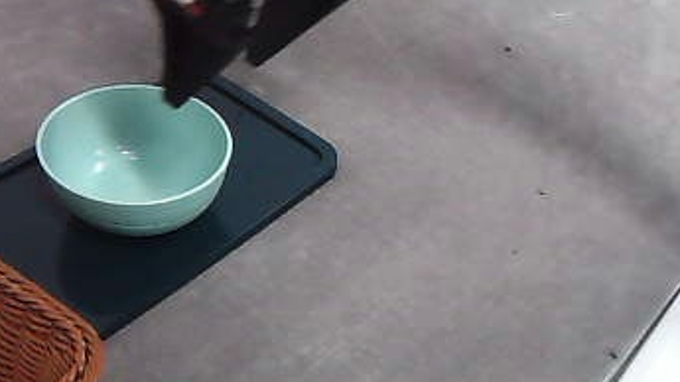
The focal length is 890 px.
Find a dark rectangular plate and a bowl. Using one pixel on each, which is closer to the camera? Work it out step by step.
Dark rectangular plate: pixel (105, 274), depth ≈ 57.9 cm
Bowl: pixel (135, 166), depth ≈ 64.0 cm
Comparison: 57.9 < 64.0
Answer: dark rectangular plate
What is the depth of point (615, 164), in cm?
75.1
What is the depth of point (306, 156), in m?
0.690
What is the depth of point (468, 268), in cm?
63.9
